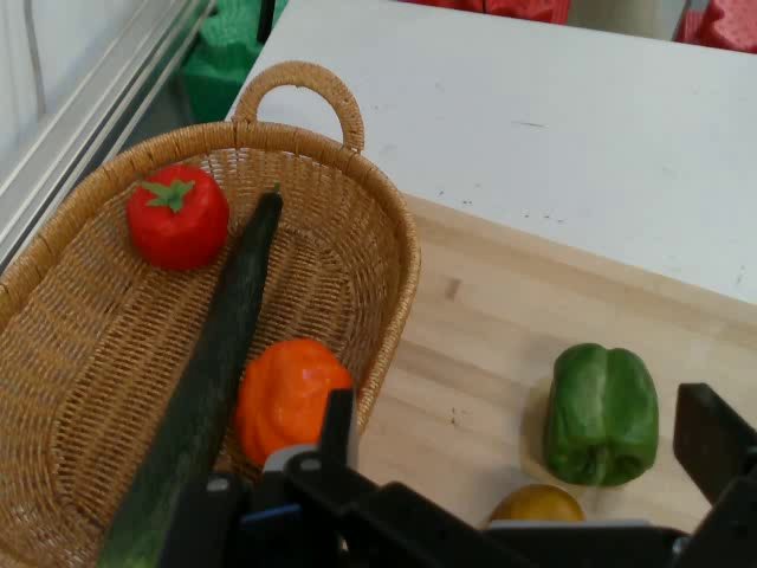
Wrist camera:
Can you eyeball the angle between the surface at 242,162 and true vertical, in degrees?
About 19°.
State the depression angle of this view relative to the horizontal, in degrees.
About 54°.
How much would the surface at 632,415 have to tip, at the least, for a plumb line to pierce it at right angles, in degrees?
About 5°.
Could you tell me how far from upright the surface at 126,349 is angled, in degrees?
About 87°.
